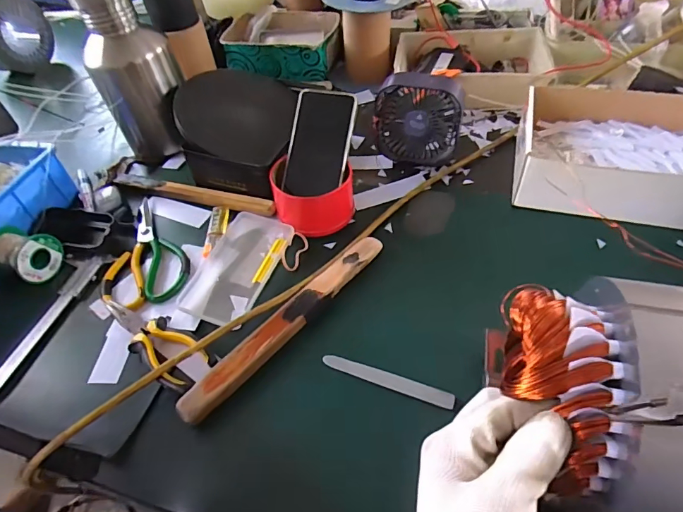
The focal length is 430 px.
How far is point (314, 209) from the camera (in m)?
0.51
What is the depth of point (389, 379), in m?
0.41
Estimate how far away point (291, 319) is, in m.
0.45
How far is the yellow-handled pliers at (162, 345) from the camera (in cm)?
44.7
